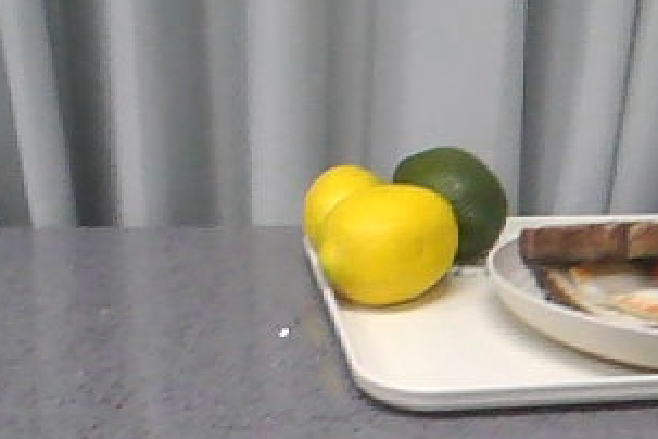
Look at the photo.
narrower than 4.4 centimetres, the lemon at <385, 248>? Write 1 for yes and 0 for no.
0
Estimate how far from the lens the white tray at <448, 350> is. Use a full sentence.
The camera sees the white tray at <448, 350> at a depth of 51.3 centimetres.
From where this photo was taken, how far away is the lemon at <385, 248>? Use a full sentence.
In this image, the depth of the lemon at <385, 248> is roughly 53.9 centimetres.
